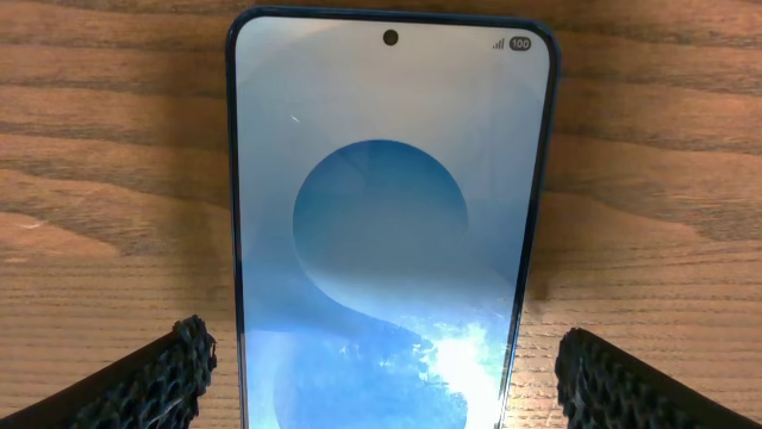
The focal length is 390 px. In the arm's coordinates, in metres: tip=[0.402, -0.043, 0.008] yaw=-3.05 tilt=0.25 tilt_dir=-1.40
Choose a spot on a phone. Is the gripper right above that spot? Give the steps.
Phone: at (389, 103)
Going straight down, the gripper lands at: (381, 334)
Gap right in the image ≈ 0.003 m
Gap up in the image ≈ 0.060 m
Image right, in the arm's axes = (cos(yaw), sin(yaw)) = (cos(-3.05), sin(-3.05)) = (-0.996, -0.091)
Image up, in the arm's axes = (-sin(yaw), cos(yaw)) = (0.091, -0.996)
Move = gap right × image right + gap up × image up = 0.003 × (-0.996, -0.091) + 0.060 × (0.091, -0.996) = (0.002, -0.060) m
Target = tip + move = (0.402, -0.043) + (0.002, -0.060) = (0.404, -0.103) m
Length of the move = √(0.002² + (-0.060)²) = 0.060 m
Lined up (within 0.02 m)? 0.060 ≥ 0.02, so no
